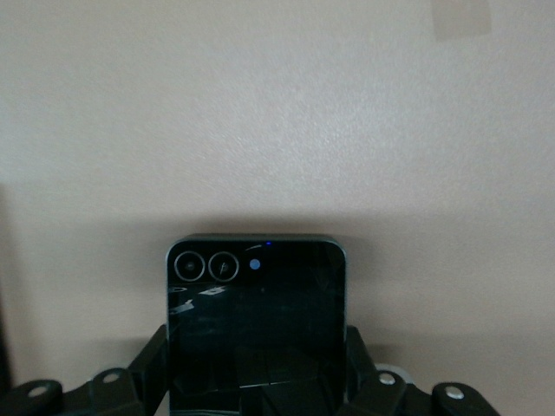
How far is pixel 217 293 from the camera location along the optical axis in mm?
126

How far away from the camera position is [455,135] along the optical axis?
0.462ft

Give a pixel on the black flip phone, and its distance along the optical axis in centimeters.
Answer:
(257, 321), 12.7 centimeters

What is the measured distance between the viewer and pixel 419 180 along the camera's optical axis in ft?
0.468

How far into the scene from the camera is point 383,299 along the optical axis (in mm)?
147

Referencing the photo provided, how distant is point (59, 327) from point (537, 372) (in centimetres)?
21.6

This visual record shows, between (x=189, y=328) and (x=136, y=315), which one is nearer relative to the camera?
(x=189, y=328)

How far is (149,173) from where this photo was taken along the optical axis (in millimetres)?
145

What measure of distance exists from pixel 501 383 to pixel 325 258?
4.10 inches

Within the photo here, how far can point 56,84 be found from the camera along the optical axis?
0.143m

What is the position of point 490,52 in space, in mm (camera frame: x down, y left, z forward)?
(-66, -87, 138)

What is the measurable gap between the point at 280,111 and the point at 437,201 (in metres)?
0.077

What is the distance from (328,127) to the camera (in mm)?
142

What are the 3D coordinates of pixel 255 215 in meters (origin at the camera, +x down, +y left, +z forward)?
(0.002, 0.011, 0.146)

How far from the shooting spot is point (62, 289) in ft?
0.493

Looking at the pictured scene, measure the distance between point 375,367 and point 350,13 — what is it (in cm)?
13.9
